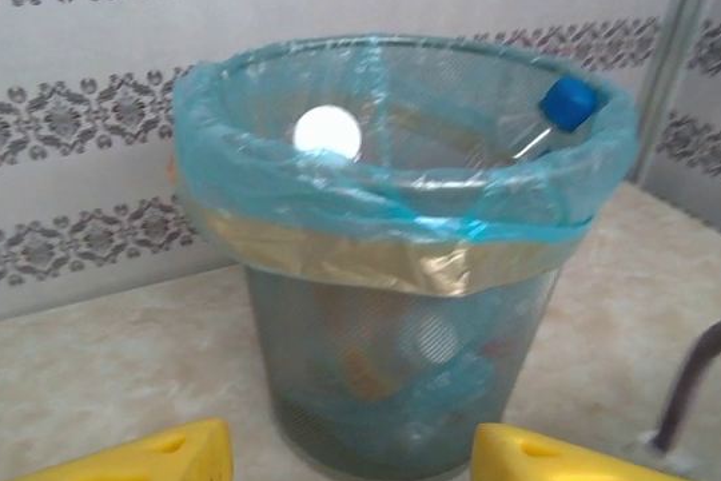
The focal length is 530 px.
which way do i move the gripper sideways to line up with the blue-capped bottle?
right
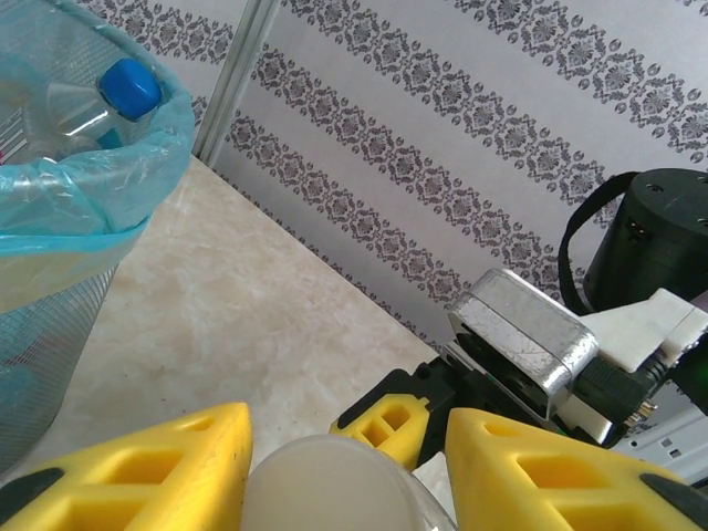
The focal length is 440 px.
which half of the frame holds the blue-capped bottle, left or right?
left
